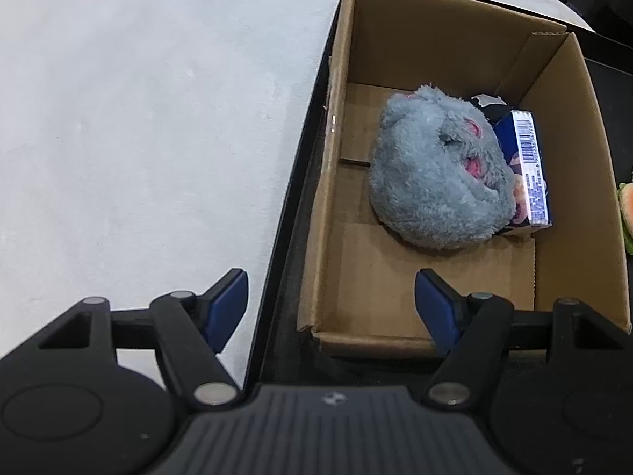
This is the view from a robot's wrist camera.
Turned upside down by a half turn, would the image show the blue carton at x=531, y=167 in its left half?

yes

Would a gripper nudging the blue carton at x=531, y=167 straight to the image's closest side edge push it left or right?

right

